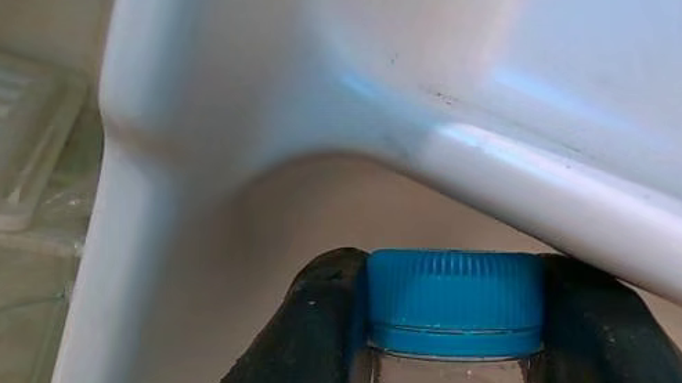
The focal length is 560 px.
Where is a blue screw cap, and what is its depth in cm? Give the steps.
Position in the image: (455, 306)
Opposite edges: (456, 250), (456, 358)
Size in the image = 358 − 250 = 108 px
Actual size ≈ 1.7 cm
Distance = focal length × actual size / size in the image = 560 × 1.7 / 108 = 8.8 cm
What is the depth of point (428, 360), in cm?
8.6
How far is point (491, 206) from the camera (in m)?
0.068
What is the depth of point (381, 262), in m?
0.089
